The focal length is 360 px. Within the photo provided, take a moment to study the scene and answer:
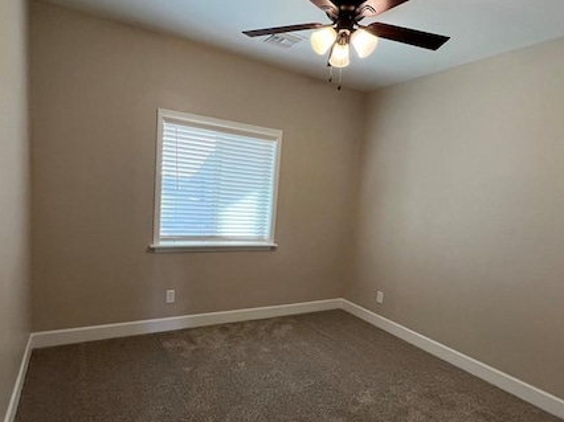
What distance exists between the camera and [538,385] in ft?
8.58

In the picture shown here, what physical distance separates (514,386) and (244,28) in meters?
3.43

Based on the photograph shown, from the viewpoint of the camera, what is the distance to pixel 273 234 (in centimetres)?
388

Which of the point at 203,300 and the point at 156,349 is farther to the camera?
the point at 203,300

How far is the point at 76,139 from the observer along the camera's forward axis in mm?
2852

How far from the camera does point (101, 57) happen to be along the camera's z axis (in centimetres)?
290

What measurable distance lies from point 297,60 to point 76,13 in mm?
1843

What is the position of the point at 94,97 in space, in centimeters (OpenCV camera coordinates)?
(-150, -89, 290)

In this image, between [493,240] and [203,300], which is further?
[203,300]

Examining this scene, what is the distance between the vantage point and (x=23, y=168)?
2346 millimetres

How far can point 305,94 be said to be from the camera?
13.0 feet

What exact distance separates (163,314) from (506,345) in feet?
9.47

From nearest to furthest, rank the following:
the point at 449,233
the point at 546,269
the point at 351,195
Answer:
the point at 546,269 < the point at 449,233 < the point at 351,195

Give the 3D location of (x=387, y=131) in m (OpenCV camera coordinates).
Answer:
(1.13, -0.84, 4.05)

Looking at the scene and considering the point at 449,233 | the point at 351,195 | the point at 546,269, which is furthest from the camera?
the point at 351,195

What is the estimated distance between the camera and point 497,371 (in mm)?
2852

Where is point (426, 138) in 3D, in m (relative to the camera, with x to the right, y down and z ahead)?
(1.38, -0.68, 3.60)

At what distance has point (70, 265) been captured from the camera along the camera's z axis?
9.48 feet

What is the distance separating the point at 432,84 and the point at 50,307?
3.91m

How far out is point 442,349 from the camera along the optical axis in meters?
3.24

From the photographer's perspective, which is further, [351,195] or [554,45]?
[351,195]

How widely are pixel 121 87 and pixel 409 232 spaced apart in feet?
9.69

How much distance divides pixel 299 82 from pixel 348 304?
8.46 feet
